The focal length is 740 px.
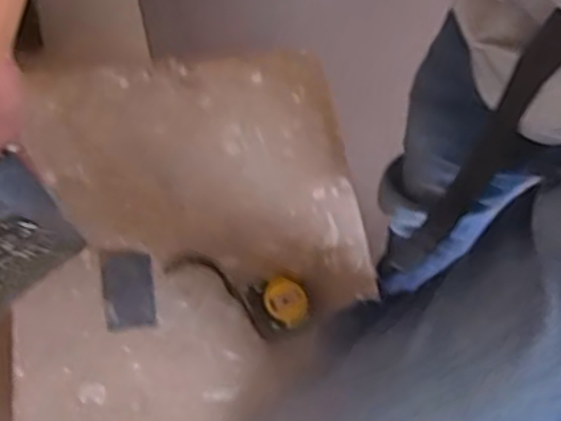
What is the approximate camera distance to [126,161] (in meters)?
0.933

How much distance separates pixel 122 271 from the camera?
2.801 ft

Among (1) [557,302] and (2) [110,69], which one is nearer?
(1) [557,302]

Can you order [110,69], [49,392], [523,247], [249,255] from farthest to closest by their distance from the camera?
[110,69], [249,255], [49,392], [523,247]

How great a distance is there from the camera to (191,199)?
3.006 feet

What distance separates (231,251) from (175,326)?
11.3cm

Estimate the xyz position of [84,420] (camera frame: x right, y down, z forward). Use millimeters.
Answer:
(-211, 225, 776)

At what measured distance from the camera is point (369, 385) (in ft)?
1.196

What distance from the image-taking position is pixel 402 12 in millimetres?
2081

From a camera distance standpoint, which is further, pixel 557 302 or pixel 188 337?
pixel 188 337

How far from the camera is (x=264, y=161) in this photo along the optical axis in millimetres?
946

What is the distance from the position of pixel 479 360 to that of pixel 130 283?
56.2 cm

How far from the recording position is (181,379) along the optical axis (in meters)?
0.810

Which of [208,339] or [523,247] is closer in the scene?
[523,247]

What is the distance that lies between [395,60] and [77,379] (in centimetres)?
147.3

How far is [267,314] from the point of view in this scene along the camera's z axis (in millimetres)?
848

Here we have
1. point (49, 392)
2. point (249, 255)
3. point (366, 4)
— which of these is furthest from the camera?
point (366, 4)

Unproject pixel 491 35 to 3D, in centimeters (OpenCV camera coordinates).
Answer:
(12.8, -10.7, 46.6)

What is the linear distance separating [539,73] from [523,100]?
1.9cm

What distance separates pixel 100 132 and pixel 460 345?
686 mm

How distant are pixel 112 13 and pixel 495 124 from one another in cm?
167.9

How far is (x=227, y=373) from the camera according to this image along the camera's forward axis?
0.816 meters

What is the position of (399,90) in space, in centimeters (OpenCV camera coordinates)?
(31.6, -31.8, 201.1)
